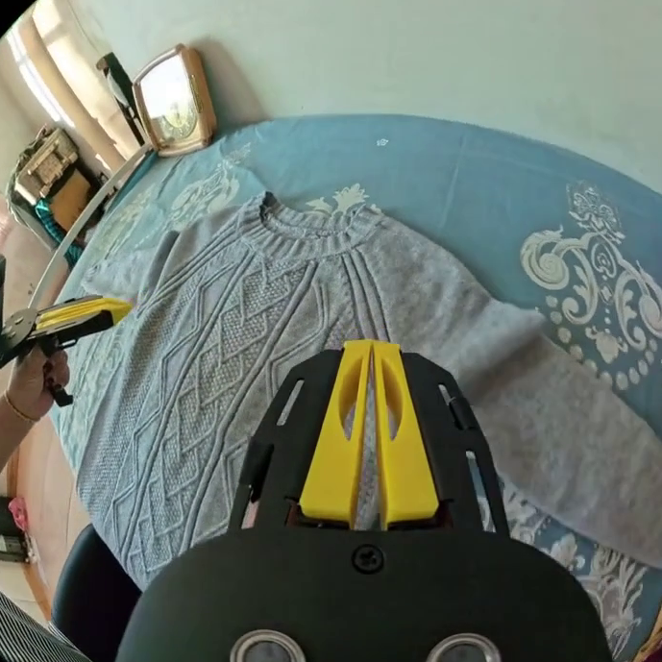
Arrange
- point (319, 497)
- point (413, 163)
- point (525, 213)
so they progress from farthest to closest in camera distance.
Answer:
point (413, 163), point (525, 213), point (319, 497)

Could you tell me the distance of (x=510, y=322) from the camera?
8.43 inches

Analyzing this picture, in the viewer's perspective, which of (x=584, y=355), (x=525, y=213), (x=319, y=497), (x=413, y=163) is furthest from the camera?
(x=413, y=163)

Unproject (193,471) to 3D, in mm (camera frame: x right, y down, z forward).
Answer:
(-157, 150, 255)

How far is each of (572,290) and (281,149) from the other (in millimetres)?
563

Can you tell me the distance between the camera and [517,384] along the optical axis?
0.652 ft

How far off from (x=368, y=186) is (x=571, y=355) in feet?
1.113

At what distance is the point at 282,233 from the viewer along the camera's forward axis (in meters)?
0.360

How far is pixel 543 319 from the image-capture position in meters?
0.211

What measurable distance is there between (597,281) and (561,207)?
0.127m

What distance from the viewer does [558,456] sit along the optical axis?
162mm

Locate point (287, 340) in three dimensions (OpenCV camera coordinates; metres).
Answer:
(-0.046, 0.010, 0.284)

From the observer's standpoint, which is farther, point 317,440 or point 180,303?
point 180,303

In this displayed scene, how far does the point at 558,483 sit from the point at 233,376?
339 millimetres

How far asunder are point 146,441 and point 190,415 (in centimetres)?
9.3

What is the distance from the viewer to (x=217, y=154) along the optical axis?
1.933 feet

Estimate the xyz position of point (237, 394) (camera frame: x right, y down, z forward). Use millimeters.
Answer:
(-100, 65, 273)

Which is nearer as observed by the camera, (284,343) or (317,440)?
(317,440)

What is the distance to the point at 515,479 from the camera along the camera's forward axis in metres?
0.168

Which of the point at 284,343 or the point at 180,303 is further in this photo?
the point at 180,303

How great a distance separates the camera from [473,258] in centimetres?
26.9

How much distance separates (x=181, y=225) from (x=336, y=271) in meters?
0.394

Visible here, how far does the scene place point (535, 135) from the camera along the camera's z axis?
1.060 feet
